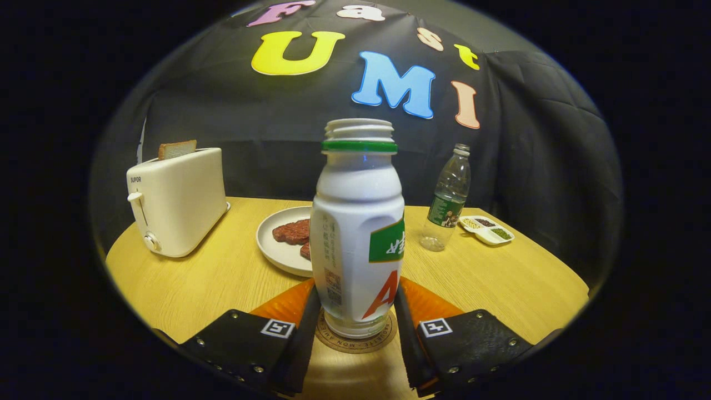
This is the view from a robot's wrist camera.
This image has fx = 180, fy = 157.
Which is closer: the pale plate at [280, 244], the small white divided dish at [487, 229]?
the pale plate
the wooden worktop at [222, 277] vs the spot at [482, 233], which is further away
the spot at [482, 233]
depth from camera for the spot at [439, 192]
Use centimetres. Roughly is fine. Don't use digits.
thirty centimetres
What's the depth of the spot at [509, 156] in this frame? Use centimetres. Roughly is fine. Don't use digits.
seventy centimetres
